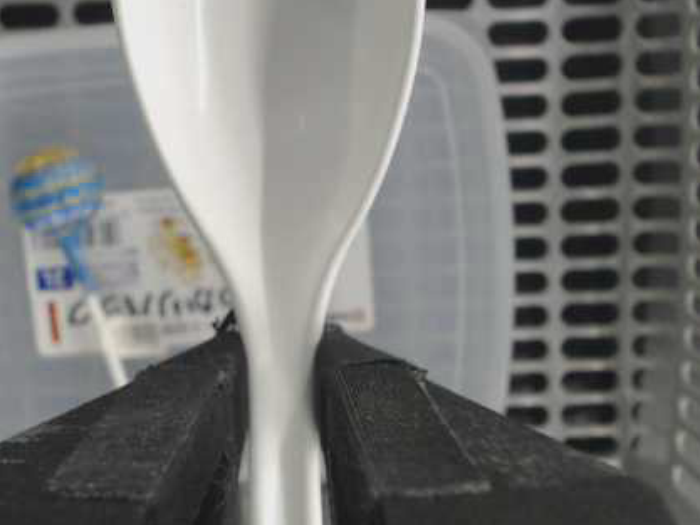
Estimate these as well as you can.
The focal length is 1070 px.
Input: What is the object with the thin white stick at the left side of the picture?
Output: It looks like a lollipop in a blue and yellow wrapper.
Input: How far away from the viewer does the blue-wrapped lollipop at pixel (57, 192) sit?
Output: around 32.5 cm
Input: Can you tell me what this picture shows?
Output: A black gripper holds a white spoon above a translucent lidded container with a label and a wrapped lollipop on it, inside a grey basket with slotted holes.
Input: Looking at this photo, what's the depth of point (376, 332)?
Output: around 36.4 cm
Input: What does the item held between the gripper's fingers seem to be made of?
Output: It seems to be made of smooth white plastic.
